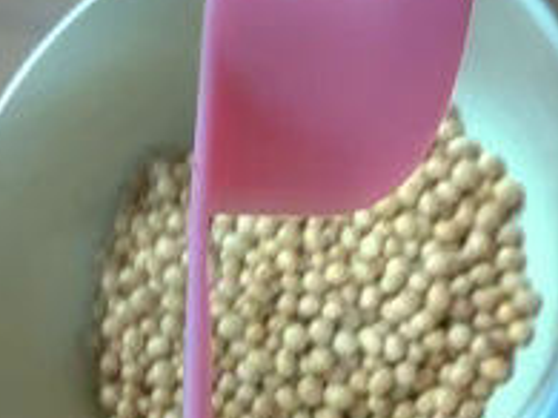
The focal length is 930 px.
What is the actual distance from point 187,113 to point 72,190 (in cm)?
4.4

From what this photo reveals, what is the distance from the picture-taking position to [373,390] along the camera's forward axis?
24.1 cm

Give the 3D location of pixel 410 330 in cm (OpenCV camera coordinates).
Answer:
(3.3, 3.2, 24.3)

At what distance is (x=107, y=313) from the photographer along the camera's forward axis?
27.5 cm

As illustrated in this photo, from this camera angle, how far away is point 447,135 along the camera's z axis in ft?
0.859

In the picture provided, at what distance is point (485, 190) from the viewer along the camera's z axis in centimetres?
25.3

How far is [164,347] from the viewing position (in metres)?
0.260

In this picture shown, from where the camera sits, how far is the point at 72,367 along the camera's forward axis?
267 mm

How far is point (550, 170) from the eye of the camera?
229 mm

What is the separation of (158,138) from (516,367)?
5.05 inches

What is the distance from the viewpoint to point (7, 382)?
0.802 ft

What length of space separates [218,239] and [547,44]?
0.349ft

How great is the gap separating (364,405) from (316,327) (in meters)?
0.024

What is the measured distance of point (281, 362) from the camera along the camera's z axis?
0.813ft

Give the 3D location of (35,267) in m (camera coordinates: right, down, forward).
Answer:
(-0.072, 0.017, 0.270)

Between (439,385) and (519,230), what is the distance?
0.046 metres

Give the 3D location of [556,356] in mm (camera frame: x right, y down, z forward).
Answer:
(52, 28, 179)
